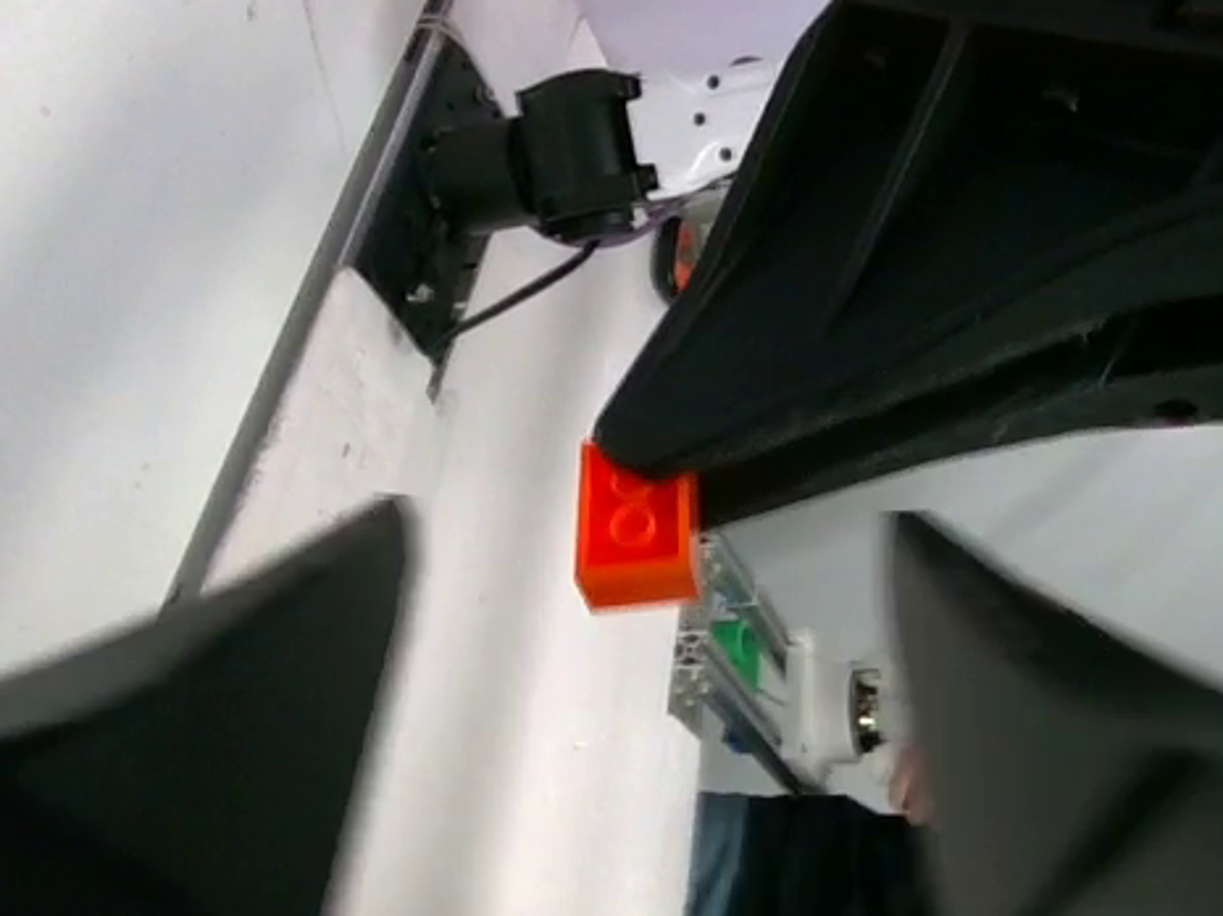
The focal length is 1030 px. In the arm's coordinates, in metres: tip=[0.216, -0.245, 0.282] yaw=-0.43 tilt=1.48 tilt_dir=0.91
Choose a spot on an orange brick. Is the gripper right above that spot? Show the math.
Orange brick: at (635, 527)
Spot straight below the gripper: (644, 523)
Gap right in the image ≈ -0.005 m
Gap up in the image ≈ -0.002 m
Image right, in the arm's axes = (cos(yaw), sin(yaw)) = (cos(-0.43), sin(-0.43)) = (0.909, -0.417)
Image up, in the arm's axes = (-sin(yaw), cos(yaw)) = (0.417, 0.909)
Move = gap right * image right + gap up * image up = -0.005 * (0.909, -0.417) + (-0.002) * (0.417, 0.909) = (-0.005, 0.000) m
Goal = tip + move = (0.216, -0.245) + (-0.005, 0.000) = (0.211, -0.245) m
Distance to move = sqrt((-0.005)^2 + 0.000^2) = 0.005 m
Lined up (within 0.02 m)? 0.005 < 0.02, so yes
